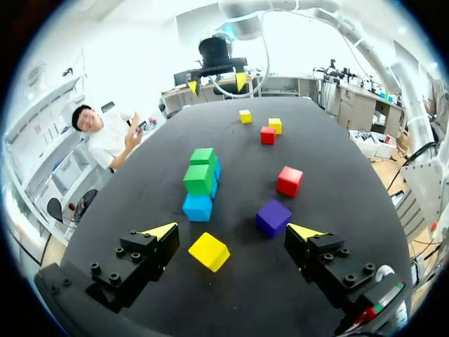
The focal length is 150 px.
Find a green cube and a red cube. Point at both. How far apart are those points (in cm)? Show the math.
Green cube: pixel (198, 178), depth ≈ 18.1 cm
Red cube: pixel (289, 178), depth ≈ 19.7 cm
Offset across the image ≈ 12.2 cm
Depth offset = 19.7 − 18.1 = 1.6 cm
Total distance = √(offset across the image² + depth offset²) = √(12.2² + 1.6²) = 12.3 cm
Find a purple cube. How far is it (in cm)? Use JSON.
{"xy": [273, 217], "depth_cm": 15.6}
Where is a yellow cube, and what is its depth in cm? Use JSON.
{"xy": [209, 250], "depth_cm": 13.7}
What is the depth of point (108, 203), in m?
0.250
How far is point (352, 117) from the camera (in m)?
1.277
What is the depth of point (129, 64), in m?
1.535
